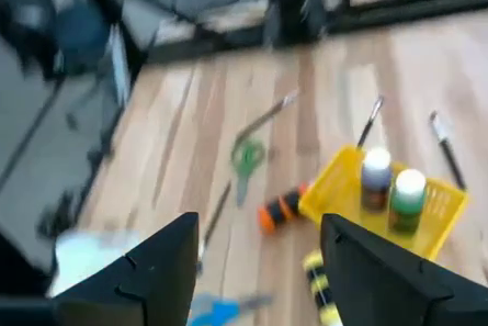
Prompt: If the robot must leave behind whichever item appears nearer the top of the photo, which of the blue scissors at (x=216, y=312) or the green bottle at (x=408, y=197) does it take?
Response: The blue scissors.

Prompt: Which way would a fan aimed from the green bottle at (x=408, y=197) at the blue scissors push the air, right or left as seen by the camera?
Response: Left.

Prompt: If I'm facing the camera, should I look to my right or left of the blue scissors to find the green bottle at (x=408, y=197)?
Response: Left.

